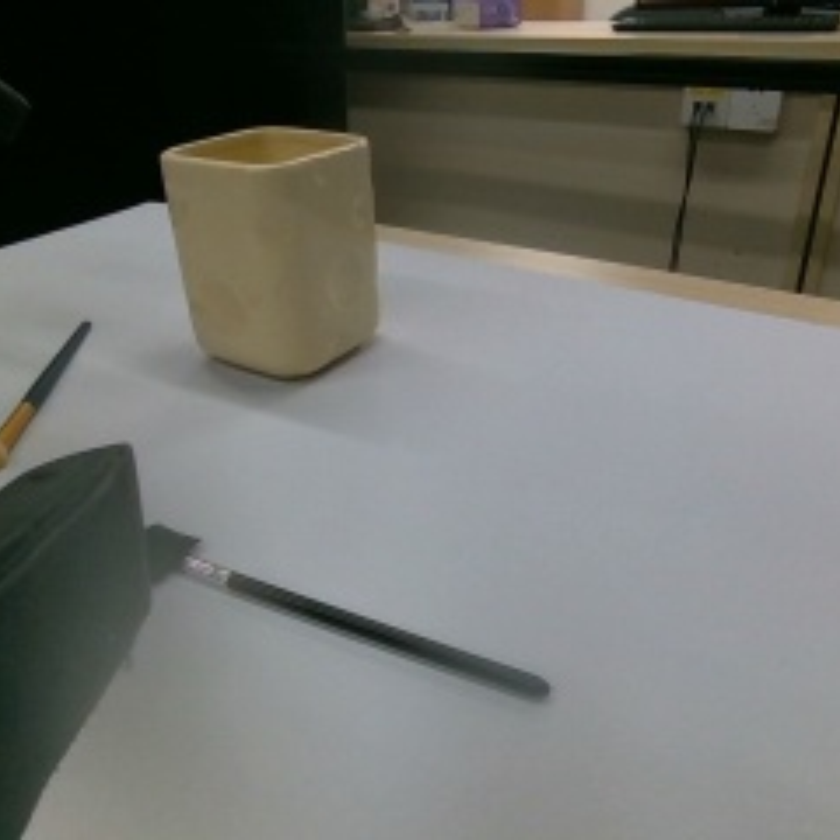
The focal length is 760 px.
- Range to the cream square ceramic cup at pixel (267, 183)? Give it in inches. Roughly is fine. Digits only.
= 13
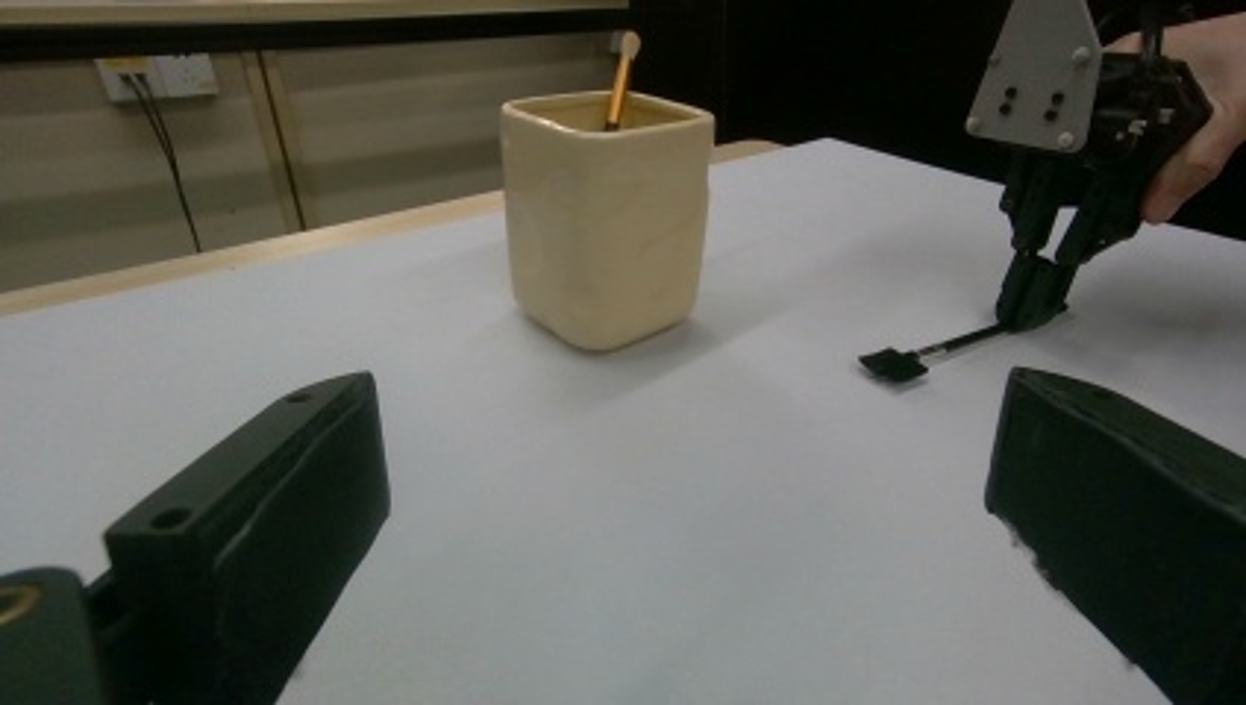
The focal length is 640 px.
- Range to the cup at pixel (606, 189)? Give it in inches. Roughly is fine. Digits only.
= 10
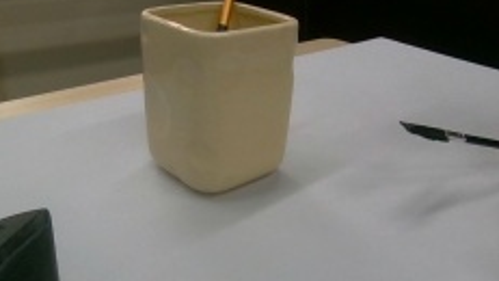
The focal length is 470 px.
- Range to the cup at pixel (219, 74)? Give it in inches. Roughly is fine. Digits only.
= 11
